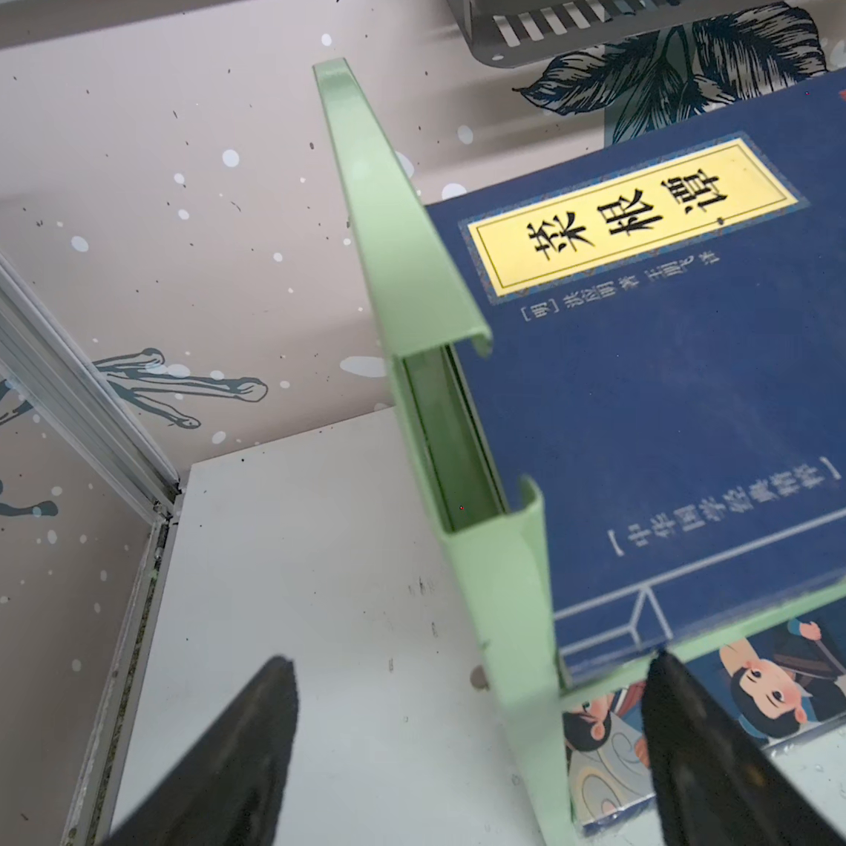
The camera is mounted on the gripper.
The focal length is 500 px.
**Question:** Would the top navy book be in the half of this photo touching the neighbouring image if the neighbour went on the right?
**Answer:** Yes.

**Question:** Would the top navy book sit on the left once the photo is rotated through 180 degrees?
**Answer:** Yes.

